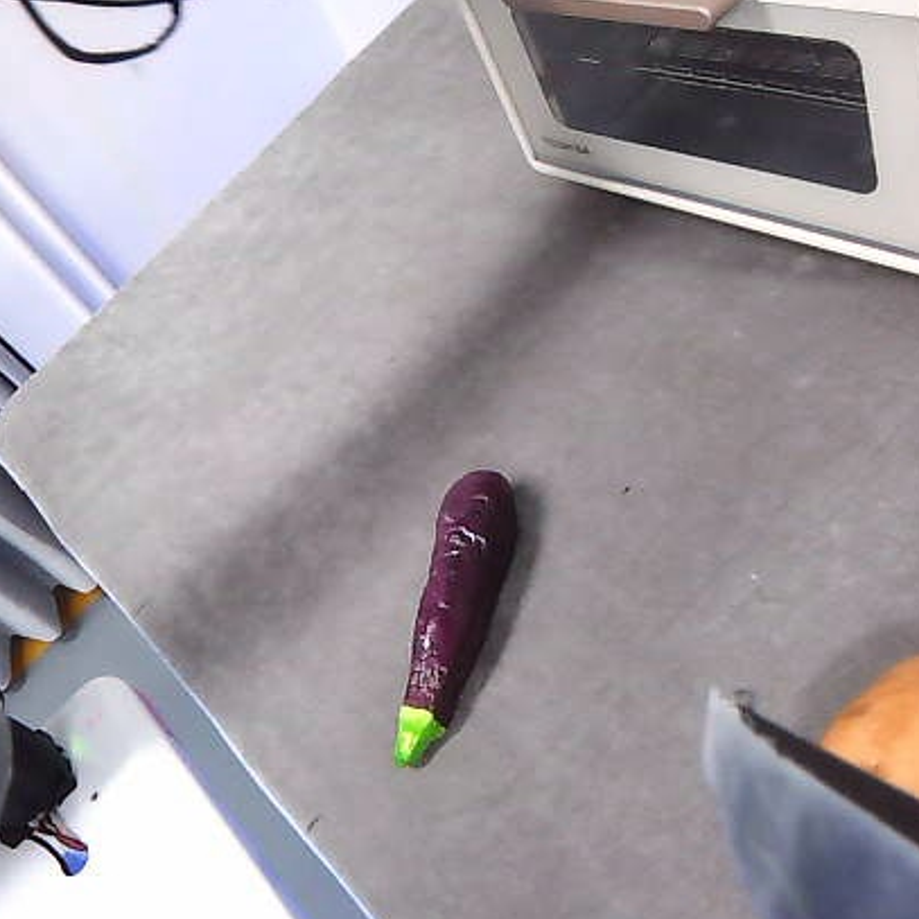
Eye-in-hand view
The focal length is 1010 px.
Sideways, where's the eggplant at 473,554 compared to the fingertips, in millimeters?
Right: 55 mm
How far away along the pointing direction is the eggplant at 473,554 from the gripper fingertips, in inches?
15.2 in
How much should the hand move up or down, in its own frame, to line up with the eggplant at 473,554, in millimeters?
Down: 137 mm
